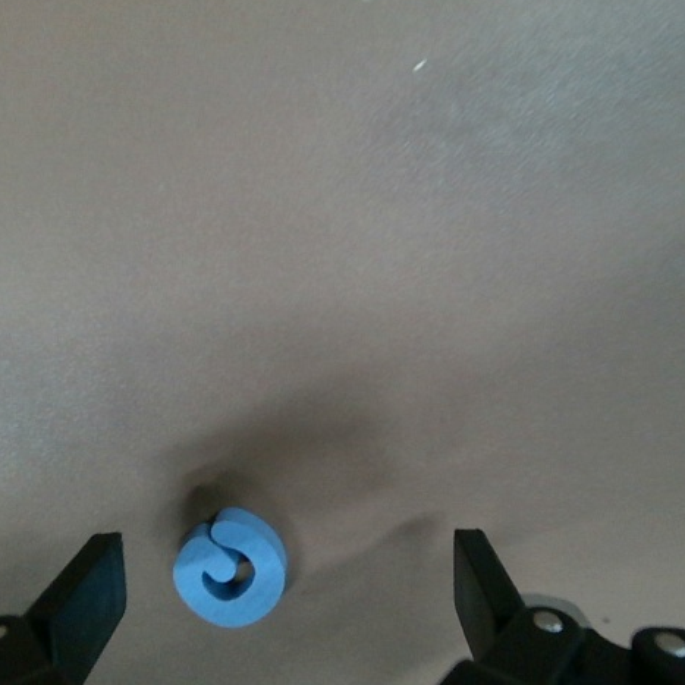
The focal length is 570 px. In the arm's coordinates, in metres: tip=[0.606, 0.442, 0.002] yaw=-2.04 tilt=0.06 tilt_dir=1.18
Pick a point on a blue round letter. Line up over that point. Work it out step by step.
Blue round letter: pixel (231, 569)
Going straight down, the gripper lands at: (288, 541)
Offset right in the image: about -0.016 m
Offset up in the image: about -0.006 m
Image right, in the arm's axes = (cos(yaw), sin(yaw)) = (cos(-2.04), sin(-2.04)) = (-0.452, -0.892)
Image up, in the arm's axes = (-sin(yaw), cos(yaw)) = (0.892, -0.452)
Move = offset right * image right + offset up * image up = -0.016 * (-0.452, -0.892) + (-0.006) * (0.892, -0.452) = (0.002, 0.017) m
Goal = tip + move = (0.606, 0.442) + (0.002, 0.017) = (0.608, 0.459) m
Length of the move = sqrt(0.002^2 + 0.017^2) = 0.017 m
Lined up before the move (within 0.02 m)? 0.017 < 0.02, so yes
